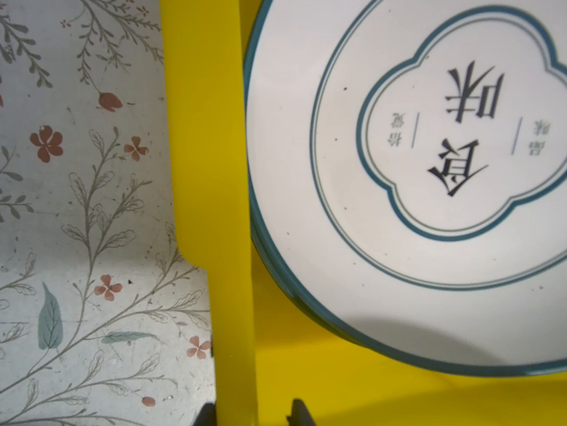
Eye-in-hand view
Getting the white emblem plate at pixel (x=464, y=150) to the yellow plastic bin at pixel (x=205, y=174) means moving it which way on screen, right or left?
left

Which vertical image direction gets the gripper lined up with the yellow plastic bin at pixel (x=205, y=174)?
up

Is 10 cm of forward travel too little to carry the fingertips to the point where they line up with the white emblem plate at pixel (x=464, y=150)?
no

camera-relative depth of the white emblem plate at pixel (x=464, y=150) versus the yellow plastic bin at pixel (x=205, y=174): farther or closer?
farther

